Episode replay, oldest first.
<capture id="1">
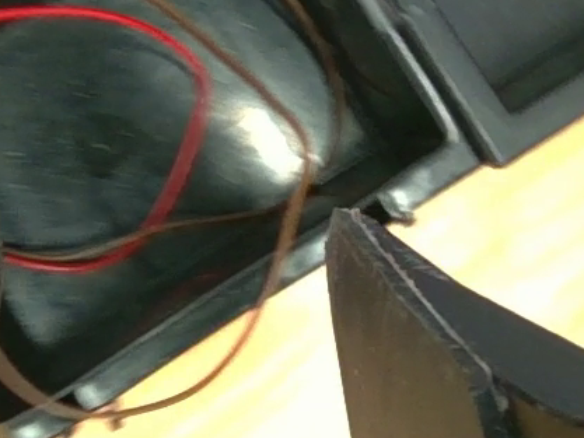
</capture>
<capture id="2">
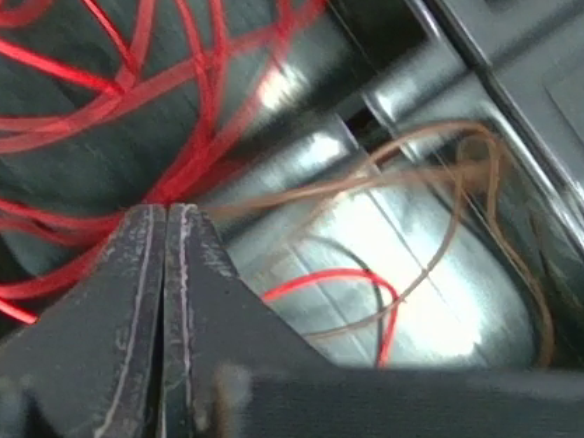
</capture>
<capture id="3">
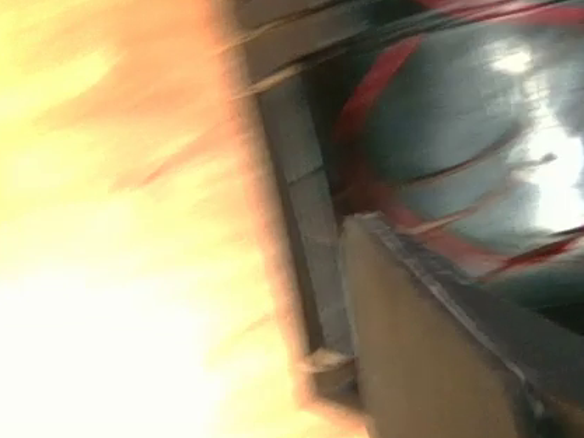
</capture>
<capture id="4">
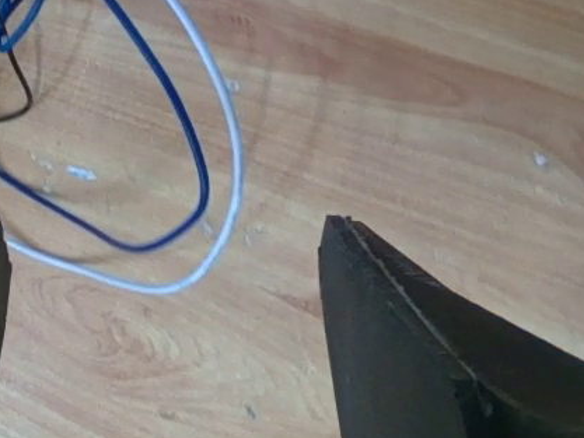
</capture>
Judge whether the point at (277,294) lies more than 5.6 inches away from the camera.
yep
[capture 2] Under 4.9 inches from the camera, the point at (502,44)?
nope
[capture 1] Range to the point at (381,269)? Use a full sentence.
Measured from the camera, the point at (381,269) is 4.5 inches away.
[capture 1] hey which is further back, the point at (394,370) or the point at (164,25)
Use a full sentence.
Measured from the camera, the farther of the point at (394,370) and the point at (164,25) is the point at (164,25).
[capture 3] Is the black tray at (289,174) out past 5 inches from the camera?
yep
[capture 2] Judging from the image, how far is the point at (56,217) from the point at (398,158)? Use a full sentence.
Going straight from the point at (56,217) to the point at (398,158) covers 4.8 inches.
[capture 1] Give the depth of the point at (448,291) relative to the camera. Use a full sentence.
The point at (448,291) lies at roughly 4.3 inches from the camera.
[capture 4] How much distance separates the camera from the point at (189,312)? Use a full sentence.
The distance between the lens and the point at (189,312) is 9.7 inches.
